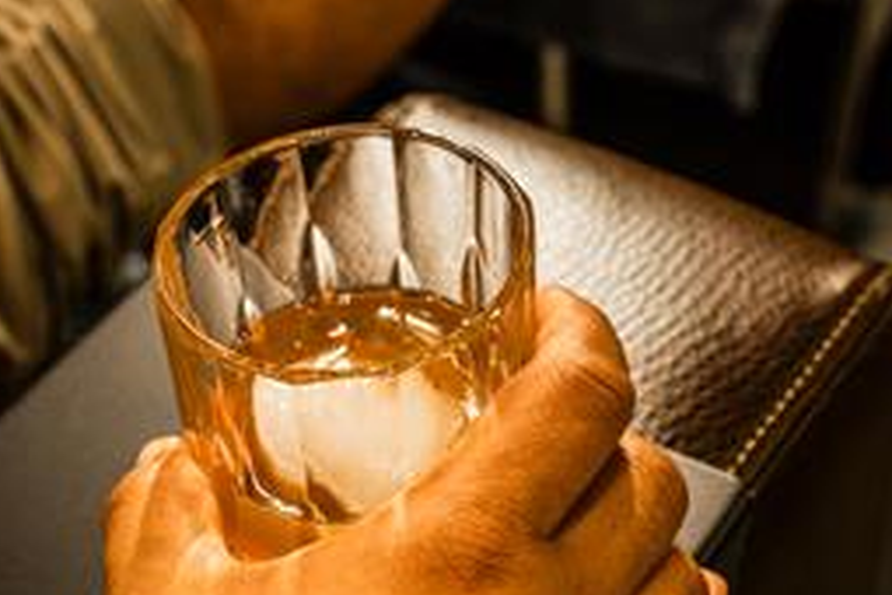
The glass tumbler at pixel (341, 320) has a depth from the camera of 0.704m.
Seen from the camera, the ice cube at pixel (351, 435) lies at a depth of 0.649m.
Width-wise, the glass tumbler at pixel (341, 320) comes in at 0.093m.
